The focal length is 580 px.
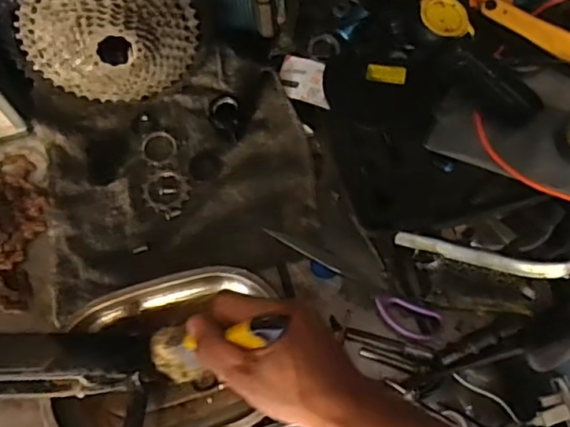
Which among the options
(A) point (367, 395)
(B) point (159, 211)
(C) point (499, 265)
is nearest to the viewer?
(A) point (367, 395)

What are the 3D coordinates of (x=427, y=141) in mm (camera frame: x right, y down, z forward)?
(144, -73, 571)

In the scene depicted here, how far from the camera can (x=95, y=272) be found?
1.970 feet

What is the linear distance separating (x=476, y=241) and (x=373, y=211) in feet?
0.36

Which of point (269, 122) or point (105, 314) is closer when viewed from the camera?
point (105, 314)

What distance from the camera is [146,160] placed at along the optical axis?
2.111ft

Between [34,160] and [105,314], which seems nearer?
[105,314]

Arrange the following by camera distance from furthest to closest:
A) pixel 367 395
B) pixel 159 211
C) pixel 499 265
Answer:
1. pixel 159 211
2. pixel 499 265
3. pixel 367 395

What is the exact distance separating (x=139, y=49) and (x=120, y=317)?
26.1 cm

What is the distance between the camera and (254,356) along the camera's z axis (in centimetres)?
41.6

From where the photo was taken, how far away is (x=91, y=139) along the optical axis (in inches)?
25.37

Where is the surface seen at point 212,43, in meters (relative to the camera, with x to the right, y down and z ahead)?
(-0.078, -0.188, 0.645)

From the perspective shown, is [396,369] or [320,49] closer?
[396,369]

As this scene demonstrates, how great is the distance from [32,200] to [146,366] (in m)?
0.25

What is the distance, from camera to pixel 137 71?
0.60 metres

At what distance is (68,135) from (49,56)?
9.1 centimetres

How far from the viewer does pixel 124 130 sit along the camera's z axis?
2.140ft

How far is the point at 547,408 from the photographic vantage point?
1045 mm

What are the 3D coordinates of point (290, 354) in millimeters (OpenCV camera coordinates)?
(5, 98, 407)

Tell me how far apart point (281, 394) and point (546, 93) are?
396 mm

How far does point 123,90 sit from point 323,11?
0.761 ft

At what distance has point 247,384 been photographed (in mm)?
416

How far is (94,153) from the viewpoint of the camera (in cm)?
64.1
